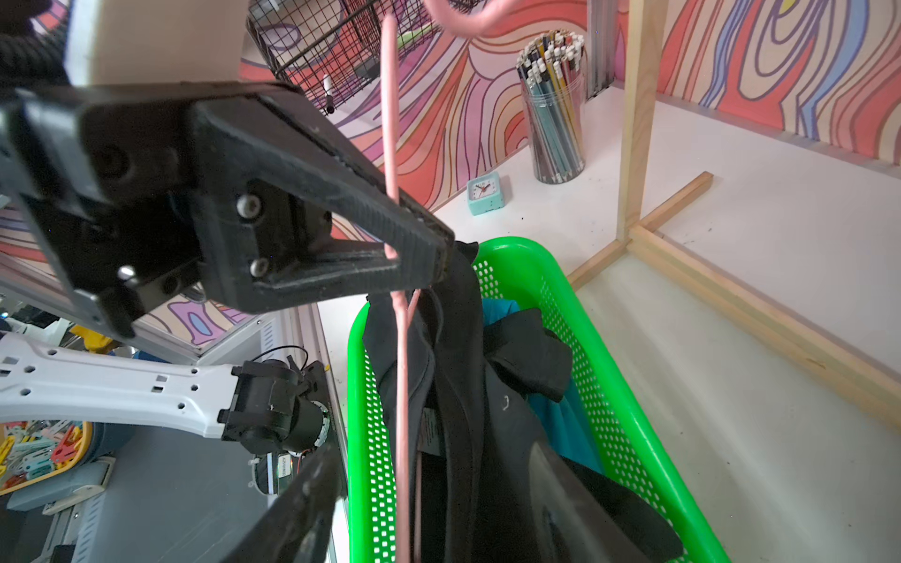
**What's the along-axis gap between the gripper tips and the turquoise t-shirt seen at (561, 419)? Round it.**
6 in forward.

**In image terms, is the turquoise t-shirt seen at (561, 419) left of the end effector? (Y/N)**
N

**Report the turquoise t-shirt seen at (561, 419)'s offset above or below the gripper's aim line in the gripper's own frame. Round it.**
6 in down.

